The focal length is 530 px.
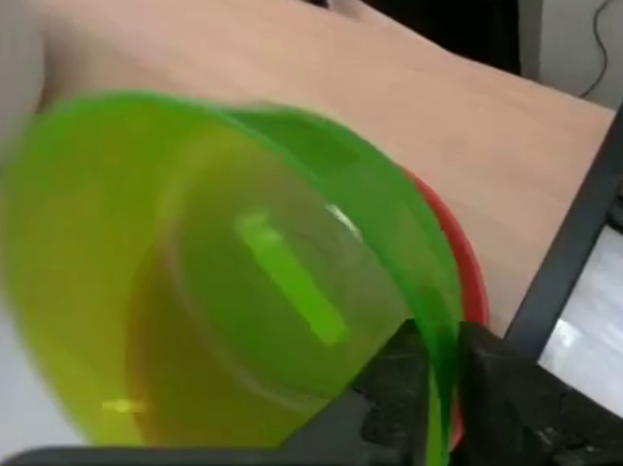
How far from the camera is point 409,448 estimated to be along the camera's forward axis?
0.061 m

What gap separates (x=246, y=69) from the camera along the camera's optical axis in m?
0.275

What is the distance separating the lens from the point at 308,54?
264 mm

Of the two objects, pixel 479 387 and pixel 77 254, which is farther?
pixel 77 254

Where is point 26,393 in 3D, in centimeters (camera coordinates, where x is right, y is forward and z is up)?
(-22.8, 46.2, -13.2)

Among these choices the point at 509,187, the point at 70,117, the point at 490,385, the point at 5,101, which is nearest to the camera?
the point at 490,385

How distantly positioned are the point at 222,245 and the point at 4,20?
17.0 cm

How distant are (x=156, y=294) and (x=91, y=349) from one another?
0.079 feet

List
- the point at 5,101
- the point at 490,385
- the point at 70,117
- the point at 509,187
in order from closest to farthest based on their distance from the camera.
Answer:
the point at 490,385
the point at 70,117
the point at 509,187
the point at 5,101

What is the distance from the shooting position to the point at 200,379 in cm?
17.1

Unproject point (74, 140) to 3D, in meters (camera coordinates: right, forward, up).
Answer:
(-0.060, 0.148, 0.024)

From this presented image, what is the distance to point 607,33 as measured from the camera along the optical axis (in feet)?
3.773

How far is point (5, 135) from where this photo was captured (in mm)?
278

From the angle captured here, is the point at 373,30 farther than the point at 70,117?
Yes

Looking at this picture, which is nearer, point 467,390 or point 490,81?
point 467,390

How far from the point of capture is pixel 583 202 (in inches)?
6.18

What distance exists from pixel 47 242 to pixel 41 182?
0.71 inches

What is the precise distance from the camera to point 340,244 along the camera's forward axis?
0.148 m

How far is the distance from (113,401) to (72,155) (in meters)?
0.072

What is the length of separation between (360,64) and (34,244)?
16.0cm

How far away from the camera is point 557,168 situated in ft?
0.672

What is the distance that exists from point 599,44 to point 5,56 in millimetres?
1251

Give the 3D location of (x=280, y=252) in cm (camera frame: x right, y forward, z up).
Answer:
(-0.8, 15.7, -0.6)
